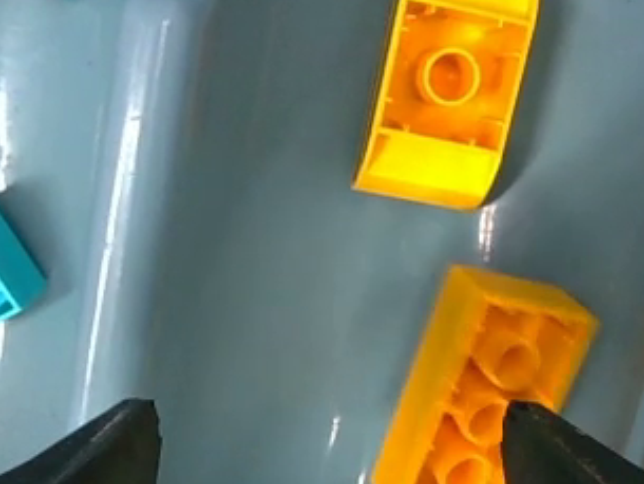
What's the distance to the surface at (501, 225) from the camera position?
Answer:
21.4 cm
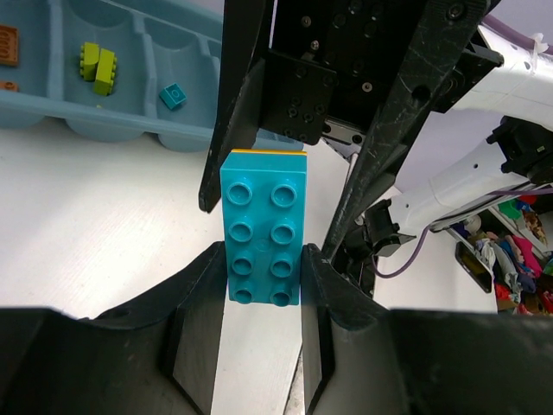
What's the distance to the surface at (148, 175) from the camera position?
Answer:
50.6 cm
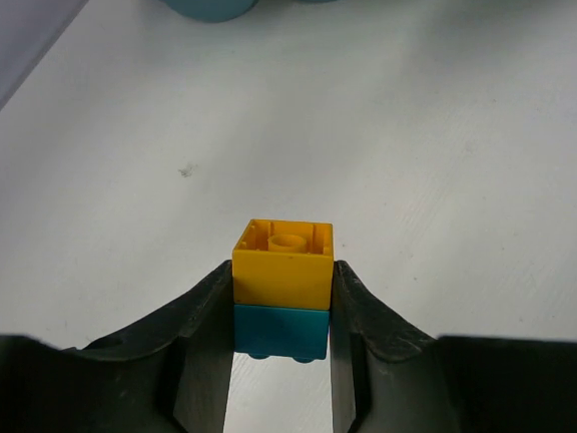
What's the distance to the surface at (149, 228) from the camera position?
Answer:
39.8 cm
